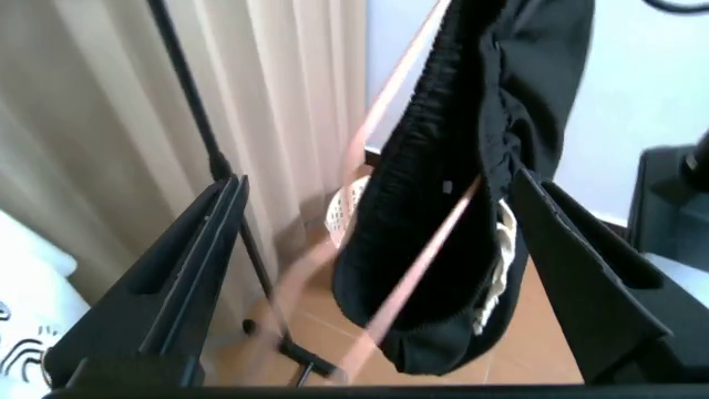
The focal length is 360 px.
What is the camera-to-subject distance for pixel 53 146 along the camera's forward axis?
0.60m

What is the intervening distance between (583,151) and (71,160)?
1.46m

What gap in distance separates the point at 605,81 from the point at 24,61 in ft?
4.57

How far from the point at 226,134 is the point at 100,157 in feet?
0.97

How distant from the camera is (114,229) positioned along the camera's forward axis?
0.75 m

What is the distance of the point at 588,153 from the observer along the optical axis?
1.26 metres

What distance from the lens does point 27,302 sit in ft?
1.57

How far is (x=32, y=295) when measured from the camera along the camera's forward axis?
49.8 centimetres

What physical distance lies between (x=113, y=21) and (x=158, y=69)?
111 millimetres

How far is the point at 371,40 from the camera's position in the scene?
54.77 inches

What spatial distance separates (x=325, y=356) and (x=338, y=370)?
0.07 m

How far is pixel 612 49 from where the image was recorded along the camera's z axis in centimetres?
103.2

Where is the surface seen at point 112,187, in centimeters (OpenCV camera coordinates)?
(-47.5, -2.0, 71.5)

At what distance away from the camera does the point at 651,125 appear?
1.11 meters

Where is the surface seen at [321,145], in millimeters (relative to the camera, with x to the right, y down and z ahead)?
(-106, -191, 1325)

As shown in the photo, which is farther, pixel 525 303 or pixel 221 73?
pixel 525 303

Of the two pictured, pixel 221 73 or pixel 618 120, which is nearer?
pixel 221 73

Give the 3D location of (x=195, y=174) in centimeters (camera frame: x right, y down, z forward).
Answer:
(-37.9, -5.7, 88.1)

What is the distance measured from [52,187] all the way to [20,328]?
26.2 centimetres

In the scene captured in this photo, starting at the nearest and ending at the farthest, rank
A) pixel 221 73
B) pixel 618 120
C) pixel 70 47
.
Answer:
pixel 70 47 < pixel 221 73 < pixel 618 120

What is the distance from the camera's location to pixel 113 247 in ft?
2.48

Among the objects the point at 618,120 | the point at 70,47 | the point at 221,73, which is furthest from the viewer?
the point at 618,120
